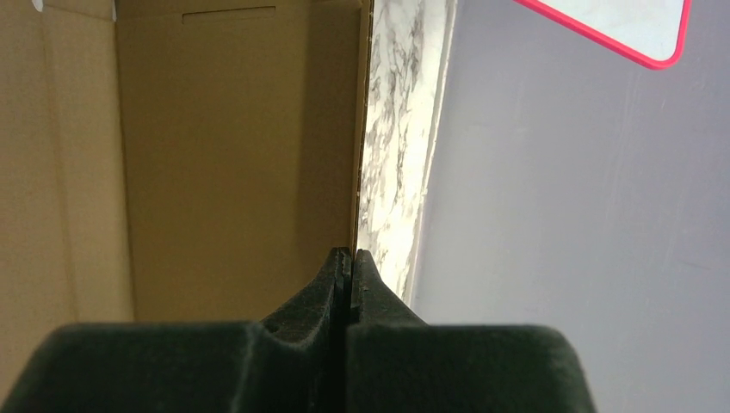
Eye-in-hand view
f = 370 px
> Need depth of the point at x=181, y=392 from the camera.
3.0 cm.
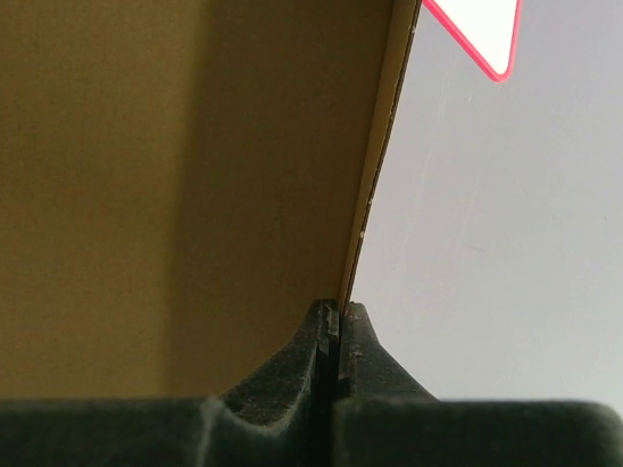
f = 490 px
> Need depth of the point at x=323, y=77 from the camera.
14.5 cm.
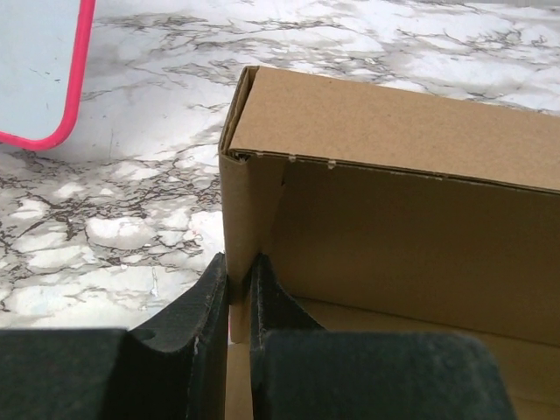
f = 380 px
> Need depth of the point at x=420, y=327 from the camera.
19.8 cm.
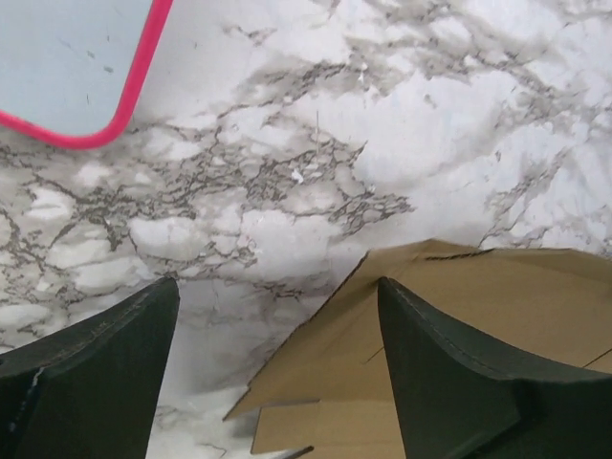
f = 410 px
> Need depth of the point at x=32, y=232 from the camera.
18.5 cm.
